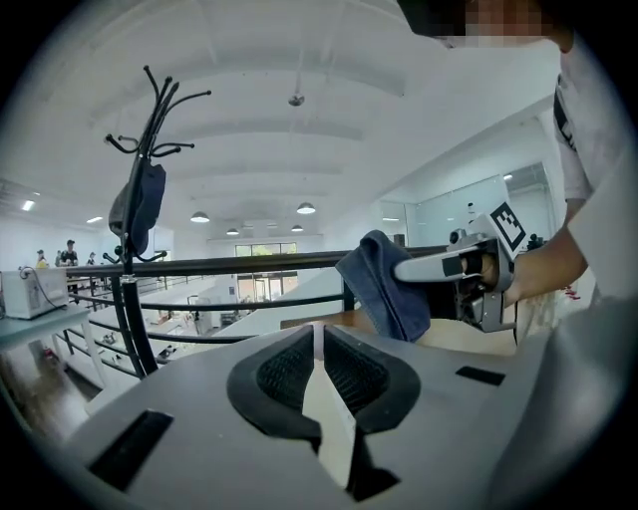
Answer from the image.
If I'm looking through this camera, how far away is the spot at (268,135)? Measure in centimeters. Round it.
About 292 cm from the camera.
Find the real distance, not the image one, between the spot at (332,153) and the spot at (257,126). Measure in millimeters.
I'd say 2093 mm.
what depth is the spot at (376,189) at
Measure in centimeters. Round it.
It's 354 cm away.
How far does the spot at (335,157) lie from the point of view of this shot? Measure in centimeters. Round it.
Approximately 394 cm.
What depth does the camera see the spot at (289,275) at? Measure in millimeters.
Maybe 7388 mm.
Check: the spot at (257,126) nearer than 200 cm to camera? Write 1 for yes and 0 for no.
0
